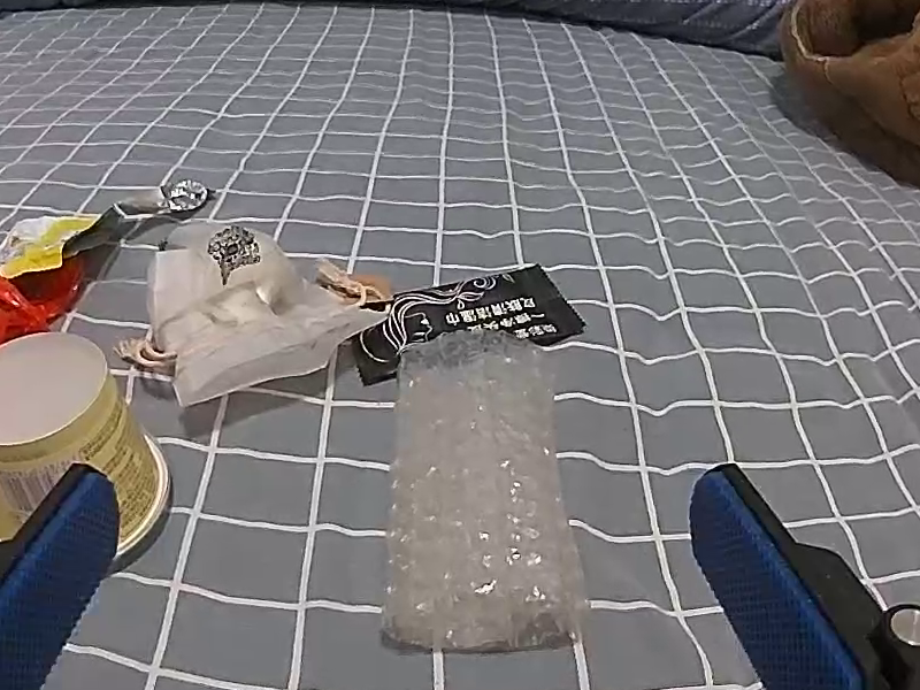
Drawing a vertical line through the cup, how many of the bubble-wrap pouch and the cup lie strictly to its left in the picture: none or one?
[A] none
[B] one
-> A
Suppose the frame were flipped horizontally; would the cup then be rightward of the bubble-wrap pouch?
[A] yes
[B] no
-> A
